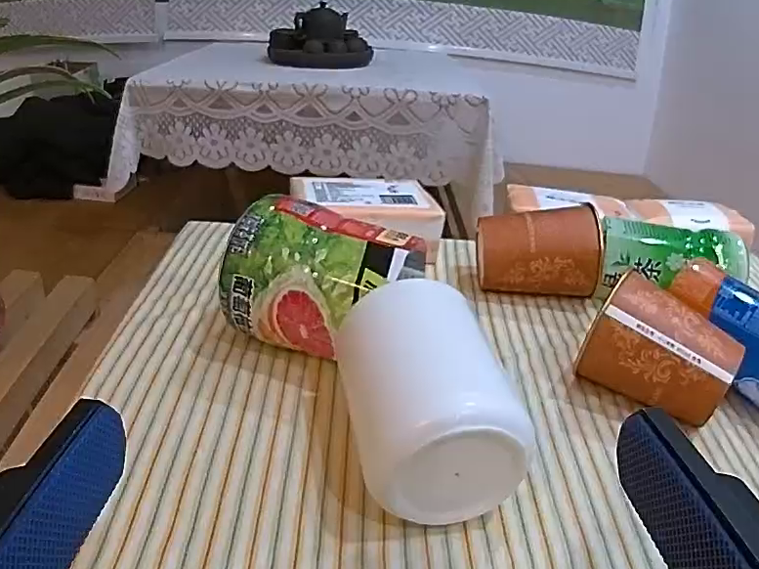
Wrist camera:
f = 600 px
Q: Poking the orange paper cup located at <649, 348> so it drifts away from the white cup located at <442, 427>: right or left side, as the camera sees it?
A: left
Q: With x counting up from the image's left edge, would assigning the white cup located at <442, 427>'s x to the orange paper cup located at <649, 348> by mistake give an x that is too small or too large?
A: too small
